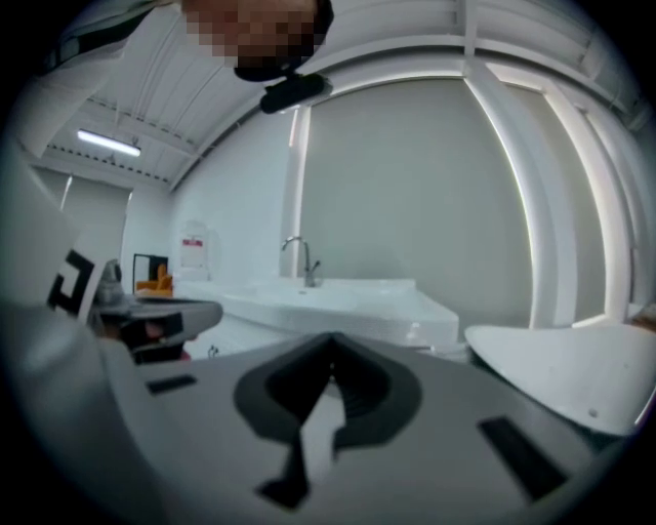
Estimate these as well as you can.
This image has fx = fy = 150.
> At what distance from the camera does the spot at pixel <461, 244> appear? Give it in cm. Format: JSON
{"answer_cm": 69}
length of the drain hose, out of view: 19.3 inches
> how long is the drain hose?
19.3 inches
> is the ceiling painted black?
no, it's white
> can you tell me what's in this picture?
it's a fisheye view from a gripper camera of a bright white room with a sink and metal faucet, large grey panels behind it, and a person with a blurred face leaning in at the top.
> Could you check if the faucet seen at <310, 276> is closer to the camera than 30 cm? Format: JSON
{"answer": false}
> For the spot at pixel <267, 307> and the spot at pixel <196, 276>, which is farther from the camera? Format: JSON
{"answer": "spot at pixel <196, 276>"}
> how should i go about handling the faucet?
move its handle gently and don't pull on the curved spout.
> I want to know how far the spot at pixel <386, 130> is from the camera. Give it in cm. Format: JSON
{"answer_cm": 89}
